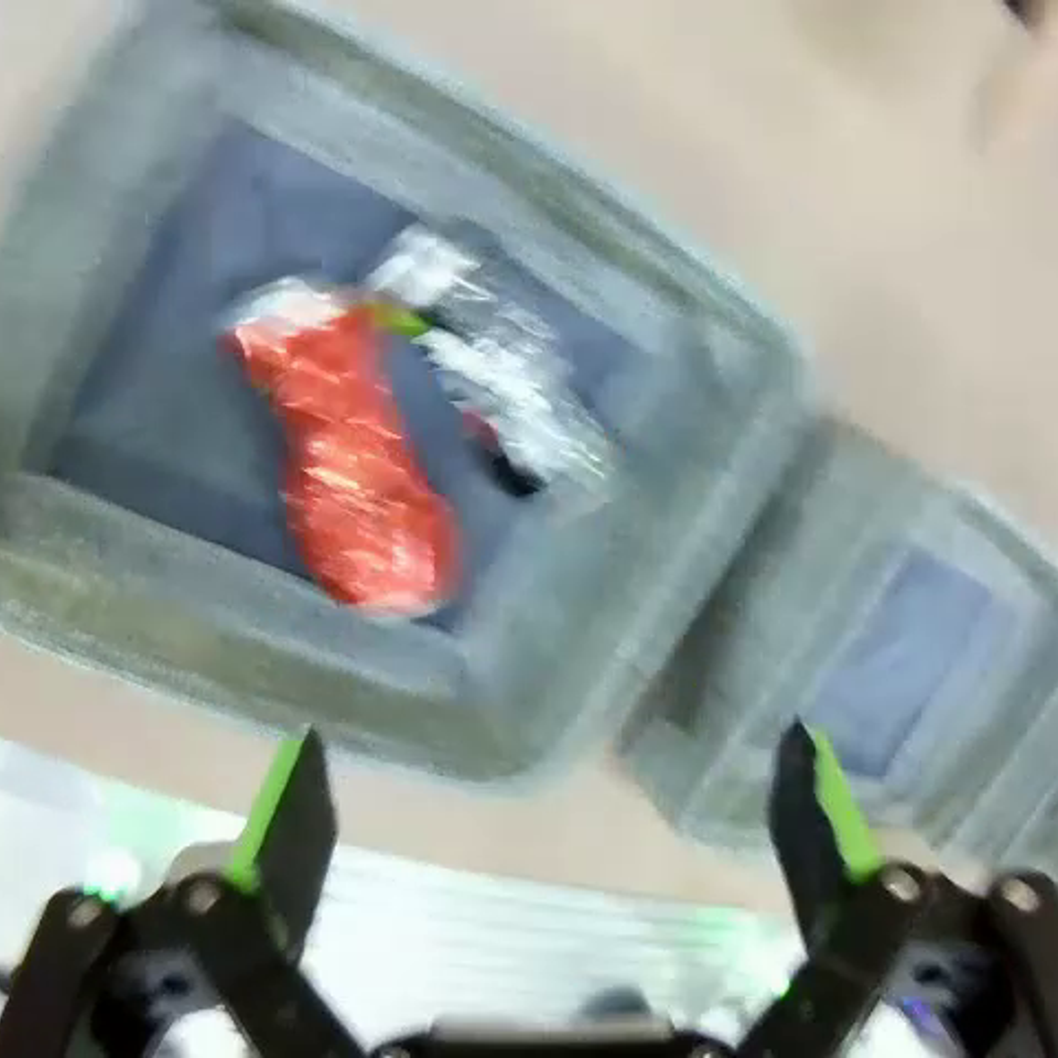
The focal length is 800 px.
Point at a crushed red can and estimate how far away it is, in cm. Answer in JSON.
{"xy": [378, 534], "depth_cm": 29.5}
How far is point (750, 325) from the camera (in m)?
0.286
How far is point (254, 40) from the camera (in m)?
0.234
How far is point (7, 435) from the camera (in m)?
0.274
